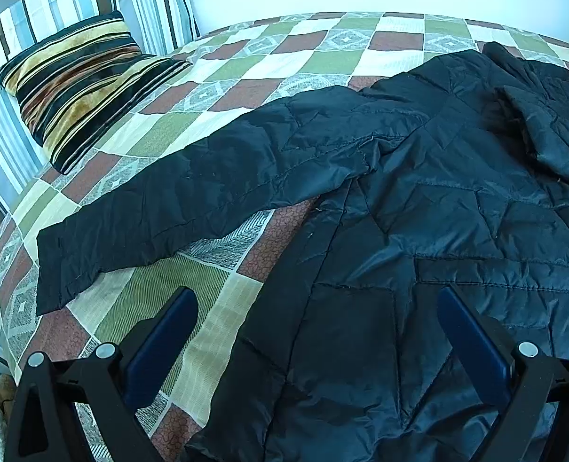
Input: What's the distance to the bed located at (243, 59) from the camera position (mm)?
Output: 498 millimetres.
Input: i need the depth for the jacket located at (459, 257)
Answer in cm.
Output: 13.9 centimetres.
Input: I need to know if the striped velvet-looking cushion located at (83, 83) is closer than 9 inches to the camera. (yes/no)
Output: No.
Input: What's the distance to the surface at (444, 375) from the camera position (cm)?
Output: 10.8 centimetres.
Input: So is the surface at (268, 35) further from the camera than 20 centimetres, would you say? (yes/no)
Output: Yes.
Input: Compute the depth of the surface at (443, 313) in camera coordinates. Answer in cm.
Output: 9.5 centimetres.
